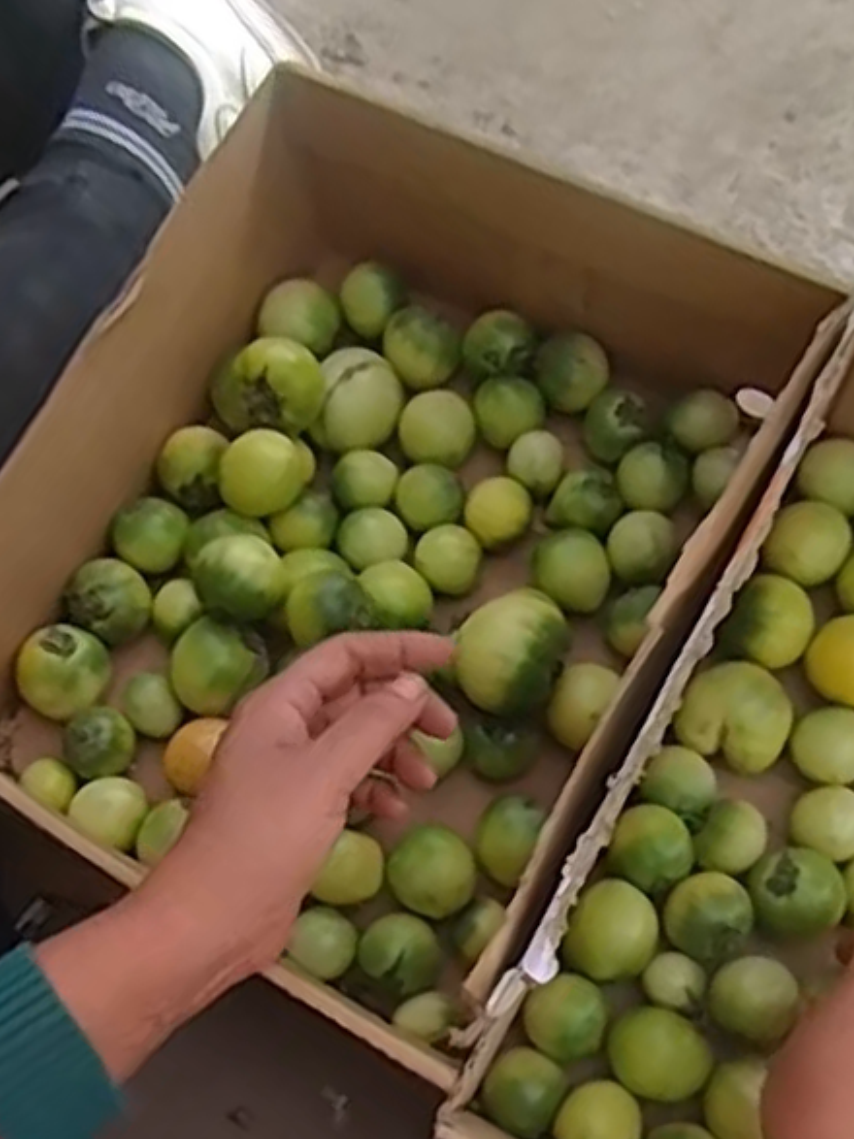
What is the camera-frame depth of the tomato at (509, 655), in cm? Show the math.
Opposite edges: (516, 589), (516, 721)
True size parallel to the image plane ~ 5.5 cm
Size in pixels = 721 - 589 = 132 px
Focal length ~ 1180 px
Distance = focal length * true size / size in pixels = 1180 * 5.5 / 132 = 49.2 cm
